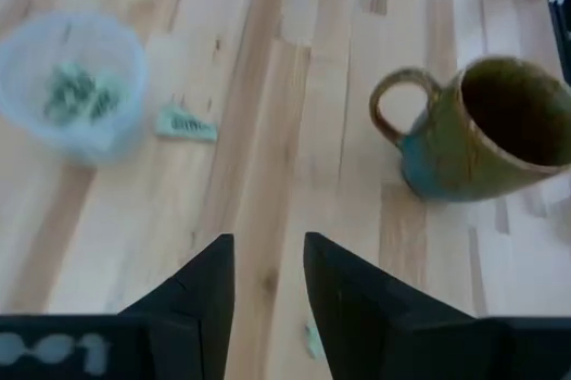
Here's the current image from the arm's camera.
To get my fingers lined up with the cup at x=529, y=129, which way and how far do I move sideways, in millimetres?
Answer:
Right: 222 mm
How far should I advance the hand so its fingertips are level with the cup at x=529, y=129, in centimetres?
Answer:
18.5 cm
